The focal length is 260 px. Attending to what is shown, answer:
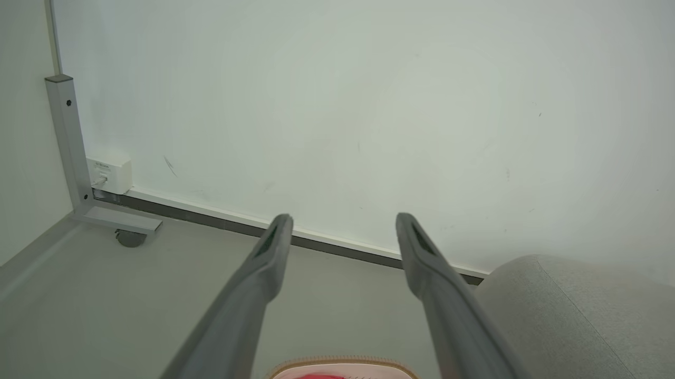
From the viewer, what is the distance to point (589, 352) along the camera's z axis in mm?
404

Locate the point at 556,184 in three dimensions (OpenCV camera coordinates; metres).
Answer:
(0.636, -0.051, 0.727)

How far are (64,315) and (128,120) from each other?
1.457 feet

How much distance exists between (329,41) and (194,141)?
1.328ft

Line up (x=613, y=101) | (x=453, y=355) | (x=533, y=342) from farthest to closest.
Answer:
(x=613, y=101) > (x=533, y=342) > (x=453, y=355)

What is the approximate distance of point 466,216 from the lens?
30.81 inches

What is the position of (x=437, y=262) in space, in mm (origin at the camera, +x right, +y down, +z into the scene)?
(31, 19, 79)

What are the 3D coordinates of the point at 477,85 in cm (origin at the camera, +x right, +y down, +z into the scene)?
(32.4, -27.1, 58.6)

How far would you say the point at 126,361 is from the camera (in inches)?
17.42

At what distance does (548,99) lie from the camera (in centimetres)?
60.2

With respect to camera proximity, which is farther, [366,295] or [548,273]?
[366,295]

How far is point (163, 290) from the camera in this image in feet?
1.875

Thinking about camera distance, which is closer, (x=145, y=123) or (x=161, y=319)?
(x=161, y=319)

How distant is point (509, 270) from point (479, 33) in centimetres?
53.9

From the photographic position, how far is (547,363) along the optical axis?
44.9 cm

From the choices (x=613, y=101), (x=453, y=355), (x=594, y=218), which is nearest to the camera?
(x=453, y=355)

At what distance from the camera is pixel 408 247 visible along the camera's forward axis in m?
0.091

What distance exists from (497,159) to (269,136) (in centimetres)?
60.2

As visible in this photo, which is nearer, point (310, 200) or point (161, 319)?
point (161, 319)

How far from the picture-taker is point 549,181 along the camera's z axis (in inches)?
28.46

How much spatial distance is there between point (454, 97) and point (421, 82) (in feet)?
0.299

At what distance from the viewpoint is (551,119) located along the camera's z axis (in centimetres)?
62.7

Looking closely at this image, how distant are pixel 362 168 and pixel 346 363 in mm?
451
